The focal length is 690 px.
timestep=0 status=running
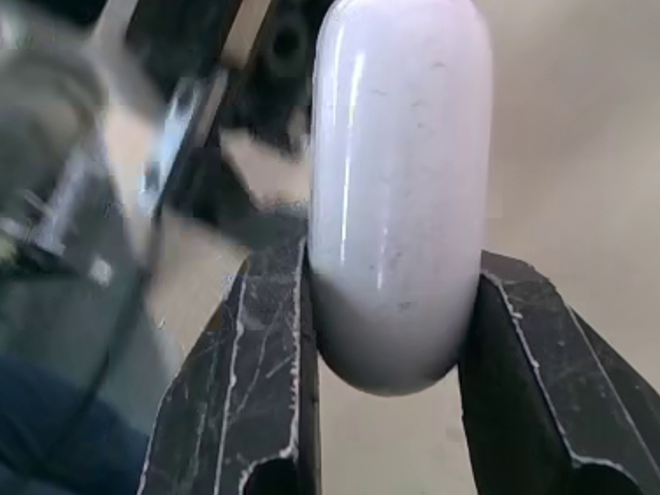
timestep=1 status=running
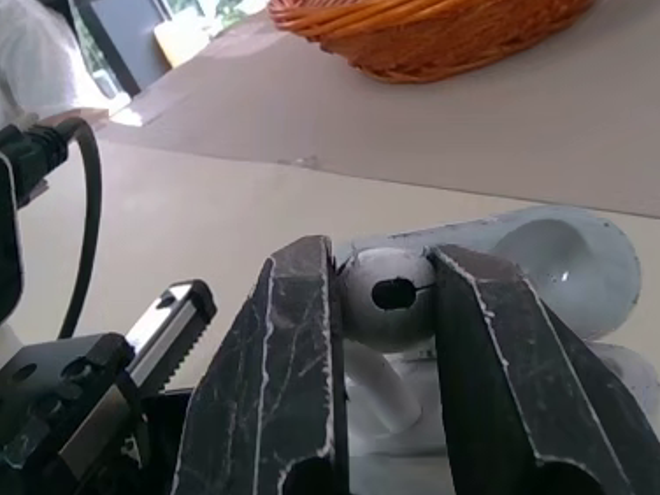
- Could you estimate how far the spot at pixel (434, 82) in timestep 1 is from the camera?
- 45.2 cm
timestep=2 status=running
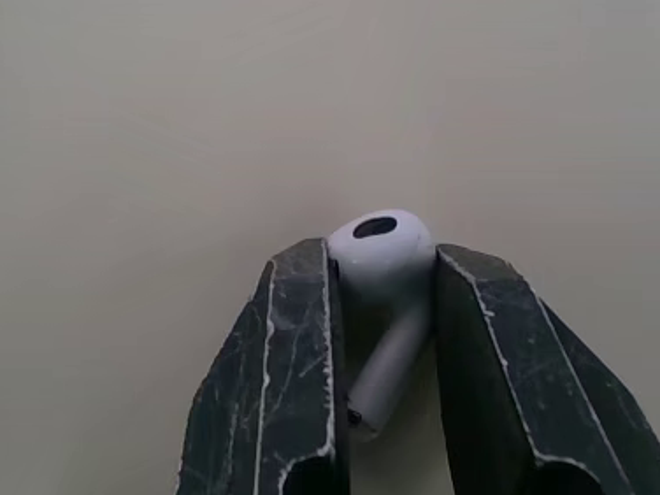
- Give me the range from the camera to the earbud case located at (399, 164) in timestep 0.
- 7.6 cm
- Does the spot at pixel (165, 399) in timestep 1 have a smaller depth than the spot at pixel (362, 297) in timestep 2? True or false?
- False
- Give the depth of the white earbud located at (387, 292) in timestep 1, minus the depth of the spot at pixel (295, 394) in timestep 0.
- 3.1 cm
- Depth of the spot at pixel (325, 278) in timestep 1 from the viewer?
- 8.2 cm
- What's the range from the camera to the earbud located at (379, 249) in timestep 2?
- 9.1 cm
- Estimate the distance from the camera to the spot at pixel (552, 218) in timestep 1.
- 10.5 cm
